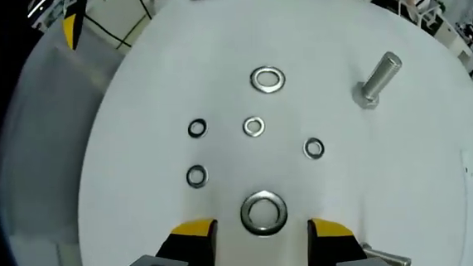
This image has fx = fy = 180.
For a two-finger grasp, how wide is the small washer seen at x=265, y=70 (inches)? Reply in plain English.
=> In reality, the small washer seen at x=265, y=70 is 1.4 in wide.
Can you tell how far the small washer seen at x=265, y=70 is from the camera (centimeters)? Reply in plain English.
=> The z-distance from the camera to the small washer seen at x=265, y=70 is 17.5 cm.
